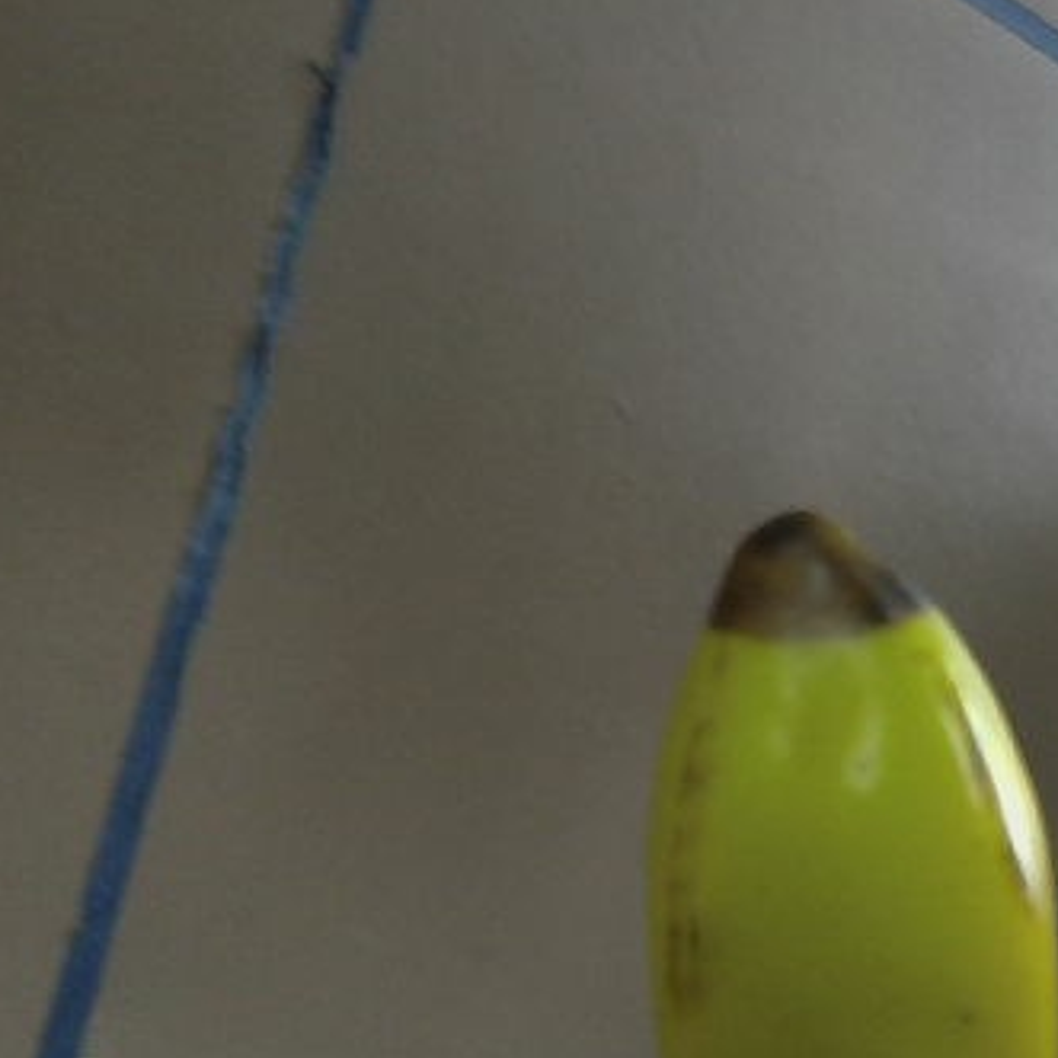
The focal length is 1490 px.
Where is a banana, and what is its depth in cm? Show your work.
Position in the image: (848, 855)
Opposite edges: (653, 827), (1043, 827)
Span in pixels = 1043 − 653 = 390 px
Real span ≈ 3.6 cm
Depth = focal length × real span / span in pixels = 1490 × 3.6 / 390 = 13.8 cm
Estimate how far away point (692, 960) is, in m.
0.132
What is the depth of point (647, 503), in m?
0.448
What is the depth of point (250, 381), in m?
0.358
